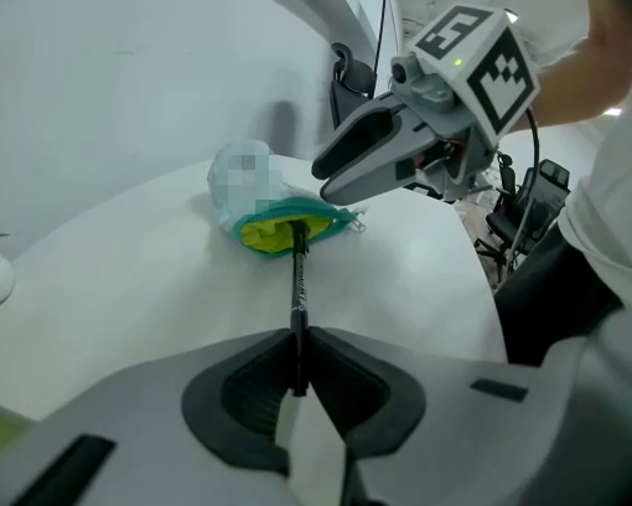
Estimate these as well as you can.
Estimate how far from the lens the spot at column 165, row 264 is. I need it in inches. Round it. I'd estimate 6 in.
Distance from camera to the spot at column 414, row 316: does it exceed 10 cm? Yes
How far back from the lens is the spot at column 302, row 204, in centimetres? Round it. I'd estimate 18 cm.
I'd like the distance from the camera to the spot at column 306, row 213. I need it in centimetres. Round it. I'd say 18 cm.
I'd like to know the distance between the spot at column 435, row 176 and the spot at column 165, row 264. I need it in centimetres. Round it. approx 27 cm
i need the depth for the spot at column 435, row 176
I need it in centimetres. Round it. I'd say 16 cm.
